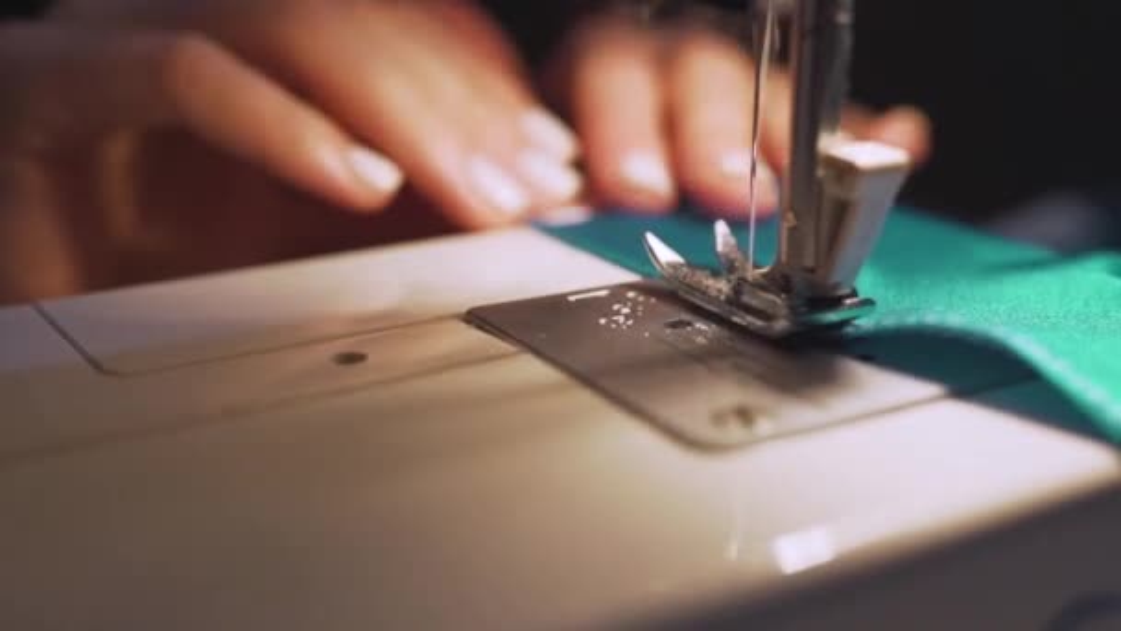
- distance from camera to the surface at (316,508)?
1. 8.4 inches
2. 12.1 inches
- 1.
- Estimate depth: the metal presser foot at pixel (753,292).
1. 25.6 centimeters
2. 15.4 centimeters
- 1.
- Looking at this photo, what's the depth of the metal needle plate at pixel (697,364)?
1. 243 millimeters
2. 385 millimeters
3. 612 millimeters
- 1.
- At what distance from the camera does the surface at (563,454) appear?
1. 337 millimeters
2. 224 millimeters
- 2.
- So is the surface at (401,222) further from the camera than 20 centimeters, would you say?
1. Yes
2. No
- 1.
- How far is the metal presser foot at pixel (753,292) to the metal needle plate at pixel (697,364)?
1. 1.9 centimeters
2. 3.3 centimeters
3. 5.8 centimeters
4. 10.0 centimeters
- 1.
